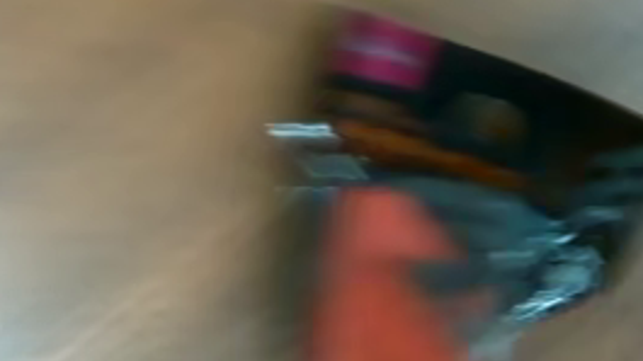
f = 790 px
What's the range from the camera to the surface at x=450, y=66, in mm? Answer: 164 millimeters.
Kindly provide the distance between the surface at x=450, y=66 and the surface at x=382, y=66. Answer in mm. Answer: 14 millimeters.
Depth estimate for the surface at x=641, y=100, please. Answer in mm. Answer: 179 millimeters.
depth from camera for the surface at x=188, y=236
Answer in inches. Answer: 6.9 inches.
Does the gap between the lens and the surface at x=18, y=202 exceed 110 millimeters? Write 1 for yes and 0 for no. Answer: 1
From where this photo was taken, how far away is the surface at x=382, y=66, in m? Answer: 0.165 meters.
